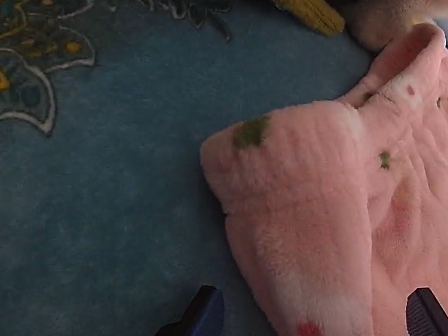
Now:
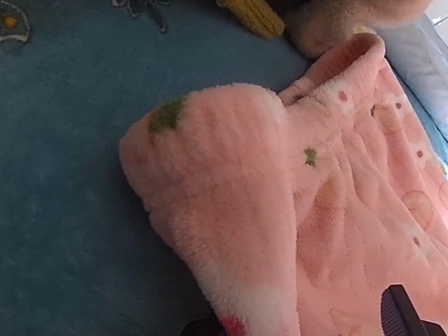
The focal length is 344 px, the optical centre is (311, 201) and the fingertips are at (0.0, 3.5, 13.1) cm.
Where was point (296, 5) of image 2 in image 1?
out of view
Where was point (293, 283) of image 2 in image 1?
[367, 290]
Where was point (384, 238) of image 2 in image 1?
out of view
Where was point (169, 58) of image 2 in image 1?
[238, 67]
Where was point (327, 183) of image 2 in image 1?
[402, 183]
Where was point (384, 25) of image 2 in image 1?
[441, 14]
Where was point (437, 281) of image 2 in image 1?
out of view
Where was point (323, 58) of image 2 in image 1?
[386, 51]
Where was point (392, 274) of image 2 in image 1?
out of view
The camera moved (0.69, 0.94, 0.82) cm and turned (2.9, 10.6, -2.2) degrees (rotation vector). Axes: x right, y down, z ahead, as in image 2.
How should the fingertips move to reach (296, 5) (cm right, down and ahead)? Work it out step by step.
Match in image 1: out of view, so can't triangulate
Depth: about 27.2 cm
Right of the camera: about -1.4 cm
Down from the camera: about -17.6 cm
From the fingertips = (right, down, depth) - fingertips = (-1.4, -17.6, 27.2) - (0.0, 3.5, 13.1) = (-1.4, -21.1, 14.1) cm
Would closing now pinch that exact spot? no
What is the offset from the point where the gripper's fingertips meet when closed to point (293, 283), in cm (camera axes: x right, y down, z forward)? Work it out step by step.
Match in image 1: (367, 290)
Lens distortion: too large to triangulate
Depth: about 10.4 cm
Right of the camera = (x - centre x) * depth / focal length = (293 - 311) * 10.4 / 344 = -0.5 cm
Down from the camera = (y - centre y) * depth / focal length = (283 - 201) * 10.4 / 344 = 2.5 cm
From the fingertips = (right, down, depth) - fingertips = (-0.5, 2.5, 10.4) - (0.0, 3.5, 13.1) = (-0.5, -1.0, -2.7) cm
Would closing now pinch that exact spot? maybe
